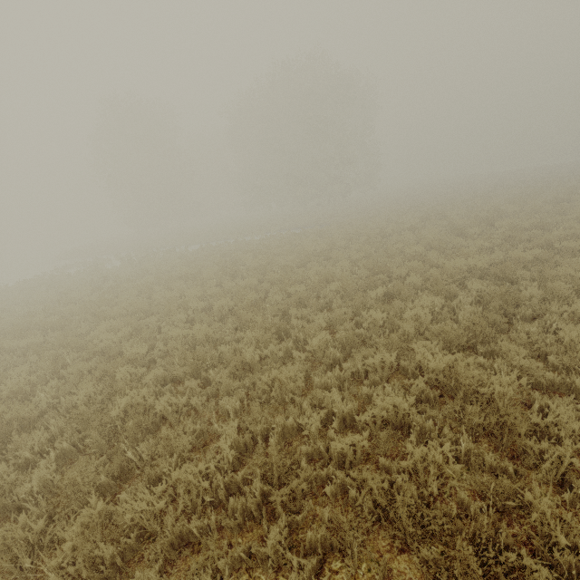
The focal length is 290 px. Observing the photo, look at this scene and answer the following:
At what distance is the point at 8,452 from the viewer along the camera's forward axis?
4641 millimetres

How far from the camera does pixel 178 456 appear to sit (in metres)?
4.23

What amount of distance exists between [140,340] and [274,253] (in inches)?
341

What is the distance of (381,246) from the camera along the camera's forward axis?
13.4m

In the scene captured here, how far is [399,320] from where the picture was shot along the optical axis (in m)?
6.63

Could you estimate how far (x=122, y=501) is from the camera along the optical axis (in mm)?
3693

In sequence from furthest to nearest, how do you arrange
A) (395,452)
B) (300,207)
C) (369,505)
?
(300,207) > (395,452) > (369,505)

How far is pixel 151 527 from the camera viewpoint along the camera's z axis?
3512 millimetres

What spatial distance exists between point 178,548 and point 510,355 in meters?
5.40

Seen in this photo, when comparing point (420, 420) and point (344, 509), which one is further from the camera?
point (420, 420)

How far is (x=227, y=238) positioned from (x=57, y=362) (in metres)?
22.5

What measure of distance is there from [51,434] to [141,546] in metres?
3.12

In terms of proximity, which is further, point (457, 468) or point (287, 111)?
point (287, 111)

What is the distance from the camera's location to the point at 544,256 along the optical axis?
8609 mm

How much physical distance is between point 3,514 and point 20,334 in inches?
309

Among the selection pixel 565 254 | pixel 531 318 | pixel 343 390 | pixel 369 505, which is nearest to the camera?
pixel 369 505

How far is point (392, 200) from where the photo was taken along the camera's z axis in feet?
99.3

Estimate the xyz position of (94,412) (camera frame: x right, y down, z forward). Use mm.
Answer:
(-3607, 2268, 5355)

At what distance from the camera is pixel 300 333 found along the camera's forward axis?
21.8 ft

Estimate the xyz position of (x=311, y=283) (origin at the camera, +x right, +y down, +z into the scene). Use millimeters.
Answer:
(741, -237, 10094)

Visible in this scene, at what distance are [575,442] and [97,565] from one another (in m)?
5.72
